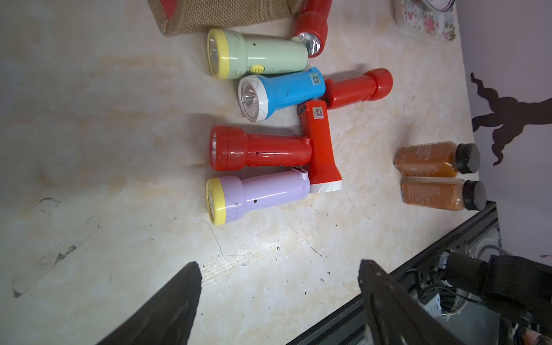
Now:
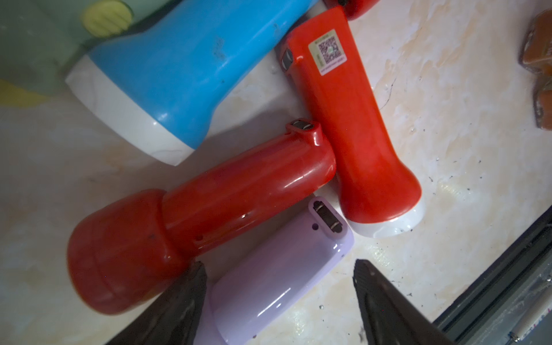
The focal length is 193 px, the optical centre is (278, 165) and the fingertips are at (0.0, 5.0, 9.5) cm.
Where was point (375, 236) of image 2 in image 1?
[319, 191]
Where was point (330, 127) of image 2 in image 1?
[312, 141]
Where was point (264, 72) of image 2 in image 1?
[290, 111]
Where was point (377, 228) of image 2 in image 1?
[321, 186]
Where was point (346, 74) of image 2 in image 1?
[322, 122]
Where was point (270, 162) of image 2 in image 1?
[288, 141]
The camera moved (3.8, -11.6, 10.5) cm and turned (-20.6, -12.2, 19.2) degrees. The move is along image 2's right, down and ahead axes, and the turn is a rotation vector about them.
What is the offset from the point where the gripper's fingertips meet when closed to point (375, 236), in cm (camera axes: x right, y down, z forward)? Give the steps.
Match in image 1: (319, 191)
Lens distortion: small
Without the rotation = (319, 191) rotated by (20.6, 12.2, -19.2) degrees = (361, 97)
Disparity in y = 97 - 236 = -139 px
Pixels from centre = 97 - 165 = -68 px
Depth = (focal length * move down - pixels from centre * move ahead) / disparity = (193 * (-11.6) - (-68) * 10.5) / (-139) = (-2238.8 - (-714)) / (-139) = -1524.8 / (-139) = 11.0 cm
Right of the camera ~ 5.5 cm
Down from the camera ~ 3.8 cm
From the fingertips = (right, down, depth) - fingertips = (5.5, 3.8, 11.0) - (0.0, 5.0, 9.5) = (5.5, -1.2, 1.5) cm
Between the fingers? no
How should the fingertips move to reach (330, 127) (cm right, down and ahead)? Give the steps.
Match in image 1: (312, 141)
Lens distortion: small
Without the rotation = (312, 141) rotated by (20.6, 12.2, -19.2) degrees = (339, 40)
Disparity in y = 40 - 127 = -87 px
Pixels from centre = 40 - 165 = -125 px
Depth = (focal length * move down - pixels from centre * move ahead) / disparity = (193 * (-11.6) - (-125) * 10.5) / (-87) = (-2238.8 - (-1312.5)) / (-87) = -926.3 / (-87) = 10.6 cm
Right of the camera = (x - centre x) * depth / focal length = (330 - 278) * 10.6 / 193 = 2.9 cm
Down from the camera = (y - centre y) * depth / focal length = (127 - 165) * 10.6 / 193 = -2.1 cm
From the fingertips = (right, down, depth) - fingertips = (2.9, -2.1, 10.6) - (0.0, 5.0, 9.5) = (2.9, -7.1, 1.1) cm
Between the fingers? no
